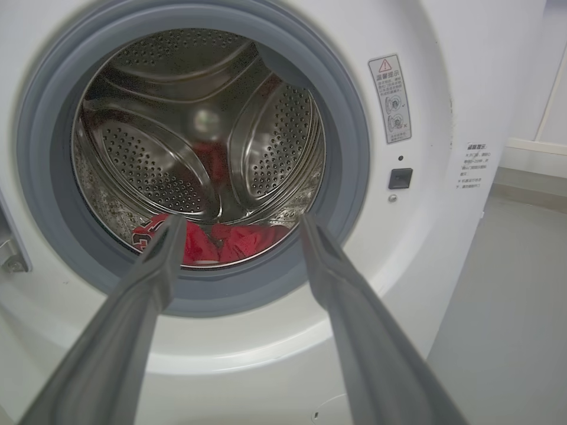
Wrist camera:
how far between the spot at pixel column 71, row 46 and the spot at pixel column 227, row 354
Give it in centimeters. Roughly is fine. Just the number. 39
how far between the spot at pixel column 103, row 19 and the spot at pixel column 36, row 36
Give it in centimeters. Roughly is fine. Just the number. 5
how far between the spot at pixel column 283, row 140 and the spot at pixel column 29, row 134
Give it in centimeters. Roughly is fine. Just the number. 51
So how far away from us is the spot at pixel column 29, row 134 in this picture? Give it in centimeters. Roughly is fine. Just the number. 22
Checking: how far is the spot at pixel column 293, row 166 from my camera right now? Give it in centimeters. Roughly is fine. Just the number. 70
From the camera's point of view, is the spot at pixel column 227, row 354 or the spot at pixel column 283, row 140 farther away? spot at pixel column 283, row 140
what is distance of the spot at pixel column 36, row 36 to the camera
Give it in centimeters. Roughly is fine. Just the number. 19
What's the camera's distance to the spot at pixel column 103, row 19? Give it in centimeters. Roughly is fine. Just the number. 20
